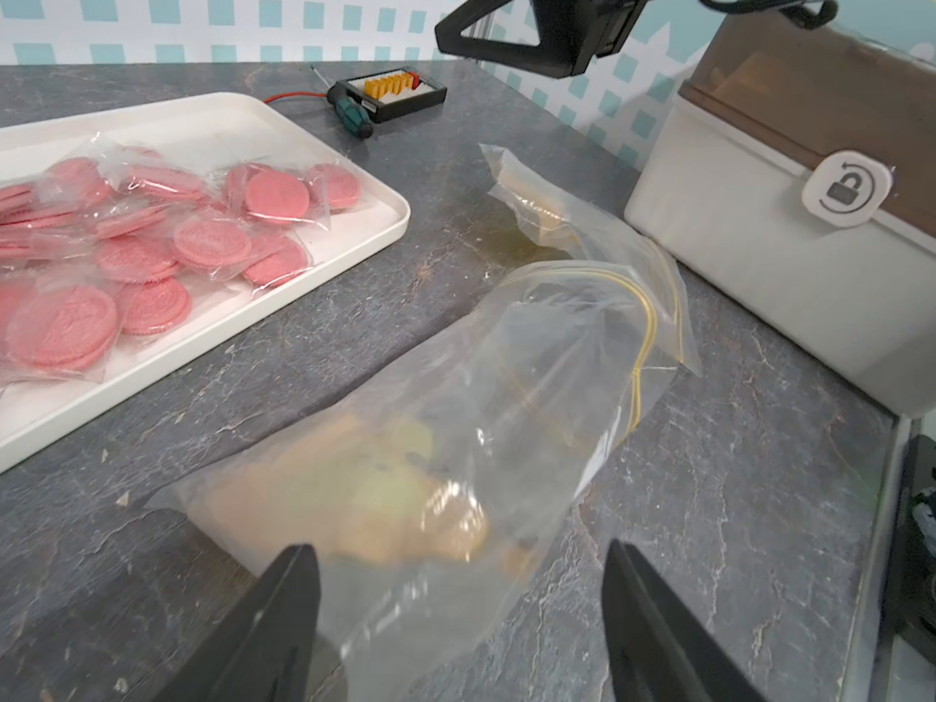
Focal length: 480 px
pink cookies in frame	yes
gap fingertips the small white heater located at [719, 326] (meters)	small white heater not visible
